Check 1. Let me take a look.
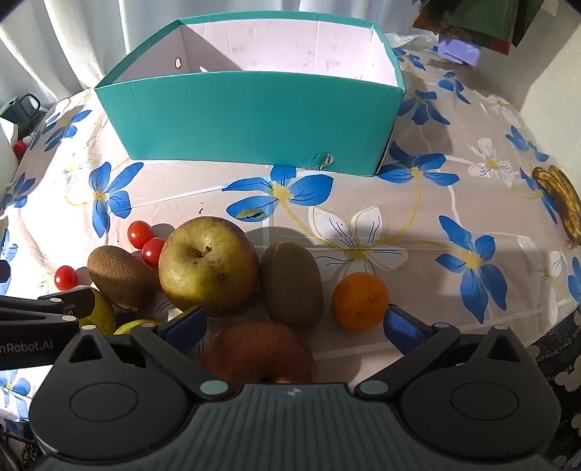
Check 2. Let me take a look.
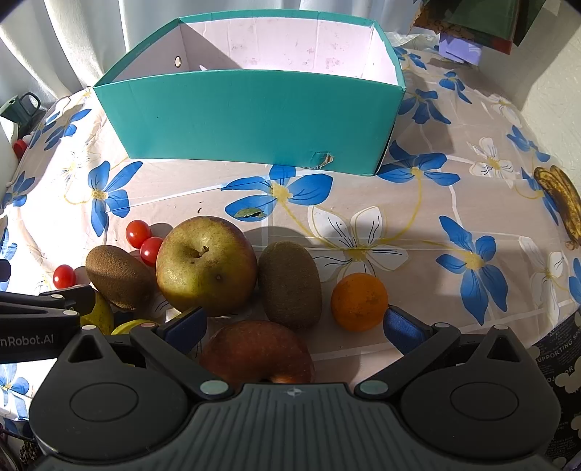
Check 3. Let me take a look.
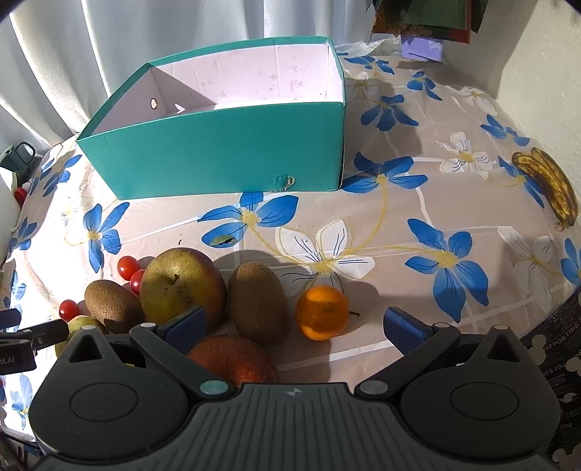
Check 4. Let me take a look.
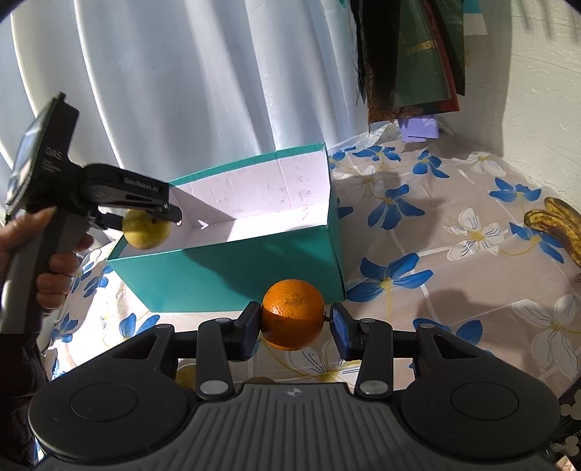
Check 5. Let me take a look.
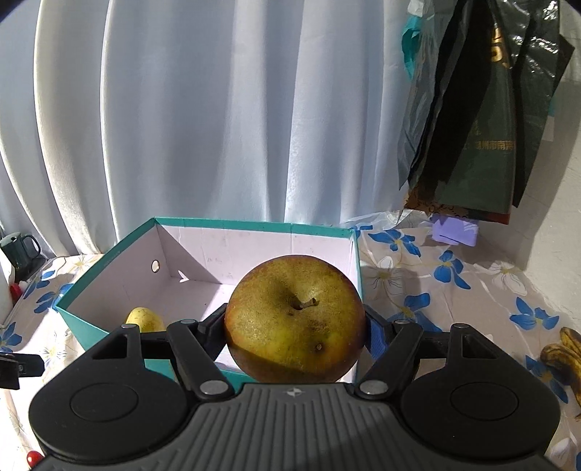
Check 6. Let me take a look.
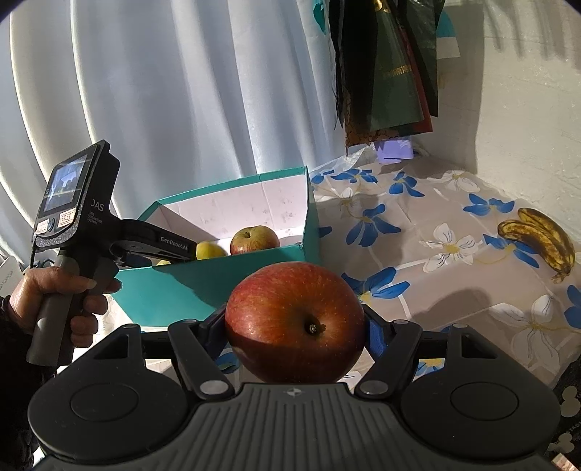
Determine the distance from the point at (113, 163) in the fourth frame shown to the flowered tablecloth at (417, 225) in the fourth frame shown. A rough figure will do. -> 59 centimetres
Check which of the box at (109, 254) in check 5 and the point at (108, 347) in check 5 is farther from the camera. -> the box at (109, 254) in check 5
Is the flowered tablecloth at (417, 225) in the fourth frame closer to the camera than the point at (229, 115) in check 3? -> nope
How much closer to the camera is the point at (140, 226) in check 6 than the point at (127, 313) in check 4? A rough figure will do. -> 17 centimetres
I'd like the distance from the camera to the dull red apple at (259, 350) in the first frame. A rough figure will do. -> 14 centimetres
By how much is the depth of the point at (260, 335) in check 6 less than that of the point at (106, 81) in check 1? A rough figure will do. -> 10 centimetres
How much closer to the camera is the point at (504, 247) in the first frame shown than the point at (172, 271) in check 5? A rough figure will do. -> 17 centimetres
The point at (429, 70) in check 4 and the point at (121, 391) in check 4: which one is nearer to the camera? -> the point at (121, 391) in check 4
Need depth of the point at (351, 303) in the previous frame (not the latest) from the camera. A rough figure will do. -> 11 centimetres
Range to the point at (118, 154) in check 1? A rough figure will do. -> 28 centimetres
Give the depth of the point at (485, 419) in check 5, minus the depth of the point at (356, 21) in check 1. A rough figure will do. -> -23 centimetres
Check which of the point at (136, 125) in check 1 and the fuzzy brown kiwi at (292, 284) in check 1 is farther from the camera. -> the point at (136, 125) in check 1
